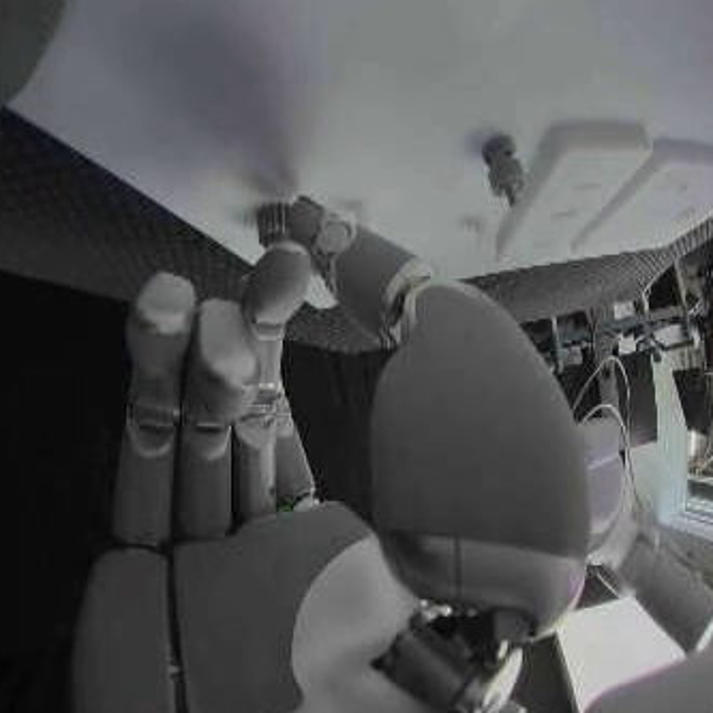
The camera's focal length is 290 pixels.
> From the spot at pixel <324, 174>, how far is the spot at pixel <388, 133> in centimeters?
3.0 cm.
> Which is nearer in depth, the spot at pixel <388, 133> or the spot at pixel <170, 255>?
The spot at pixel <388, 133>.
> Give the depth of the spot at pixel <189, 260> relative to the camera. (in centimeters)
15.9 cm.
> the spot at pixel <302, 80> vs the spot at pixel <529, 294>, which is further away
The spot at pixel <529, 294>.
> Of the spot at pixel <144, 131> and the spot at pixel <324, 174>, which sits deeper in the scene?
The spot at pixel <324, 174>.
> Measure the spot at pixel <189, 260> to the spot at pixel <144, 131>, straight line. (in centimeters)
10.3 cm.
